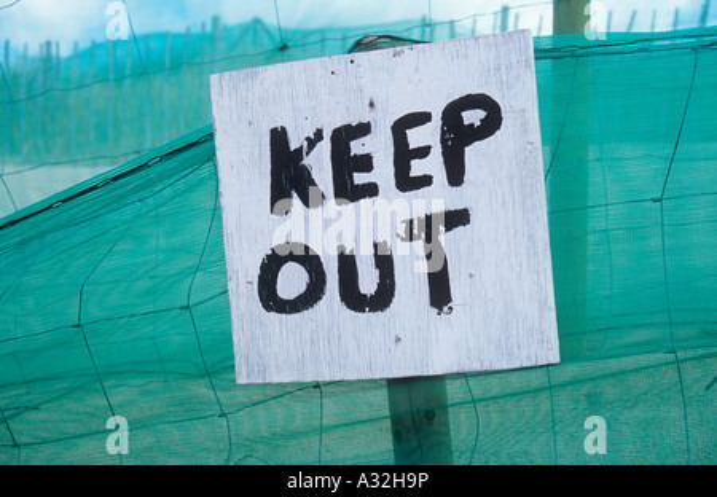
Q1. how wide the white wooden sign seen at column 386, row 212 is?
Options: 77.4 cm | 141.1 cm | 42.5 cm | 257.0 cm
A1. 42.5 cm

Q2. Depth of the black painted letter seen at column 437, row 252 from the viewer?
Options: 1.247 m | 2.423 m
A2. 1.247 m

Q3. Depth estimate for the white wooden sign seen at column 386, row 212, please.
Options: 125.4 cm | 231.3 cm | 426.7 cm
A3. 125.4 cm

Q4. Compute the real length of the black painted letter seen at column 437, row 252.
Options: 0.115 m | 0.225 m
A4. 0.115 m

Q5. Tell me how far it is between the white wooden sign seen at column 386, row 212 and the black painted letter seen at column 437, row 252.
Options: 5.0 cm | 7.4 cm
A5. 7.4 cm

